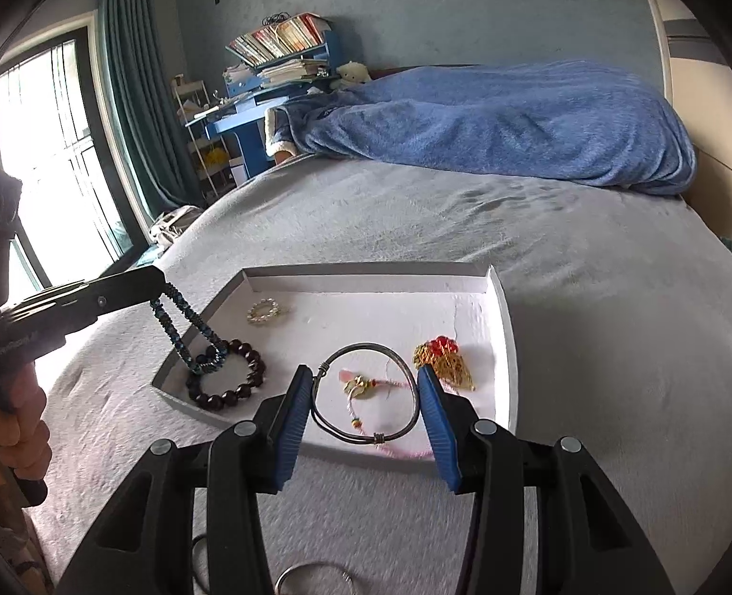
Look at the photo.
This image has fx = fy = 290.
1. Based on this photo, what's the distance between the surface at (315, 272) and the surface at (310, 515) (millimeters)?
238
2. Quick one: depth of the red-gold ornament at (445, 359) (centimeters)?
21
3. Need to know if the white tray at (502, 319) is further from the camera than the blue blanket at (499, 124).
no
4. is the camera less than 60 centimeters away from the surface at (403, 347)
yes
